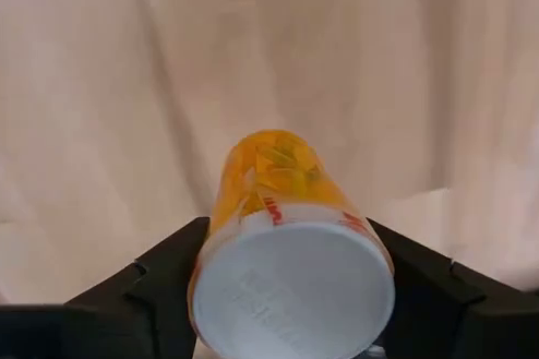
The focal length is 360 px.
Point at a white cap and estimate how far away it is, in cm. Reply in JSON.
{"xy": [294, 291], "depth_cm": 7.2}
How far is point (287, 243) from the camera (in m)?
0.07
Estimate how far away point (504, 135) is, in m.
0.20
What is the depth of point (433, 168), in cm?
20.5
